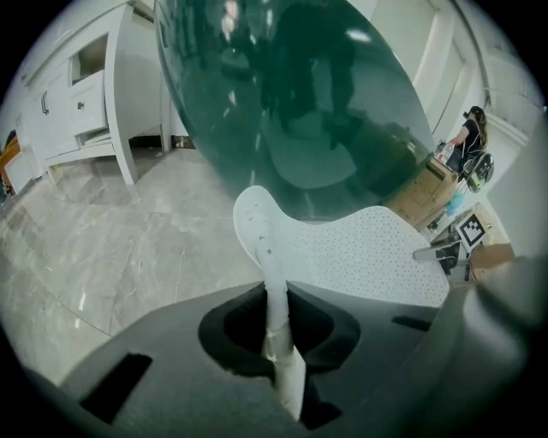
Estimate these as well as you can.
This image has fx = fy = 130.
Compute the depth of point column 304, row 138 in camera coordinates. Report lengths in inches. roughly 9.5 inches
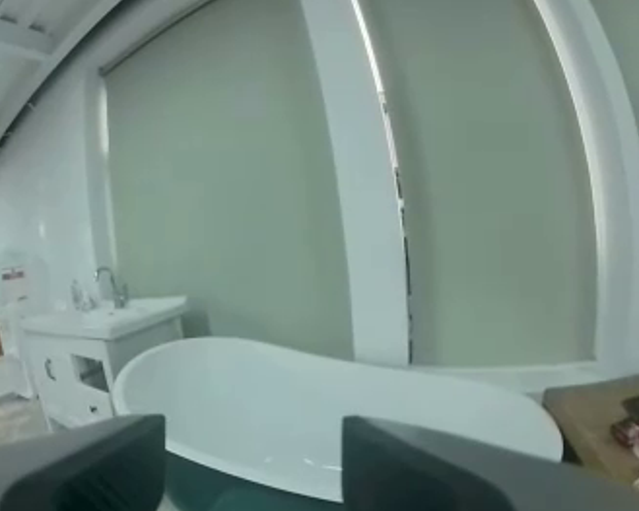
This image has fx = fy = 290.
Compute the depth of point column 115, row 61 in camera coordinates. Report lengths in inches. roughly 62.7 inches
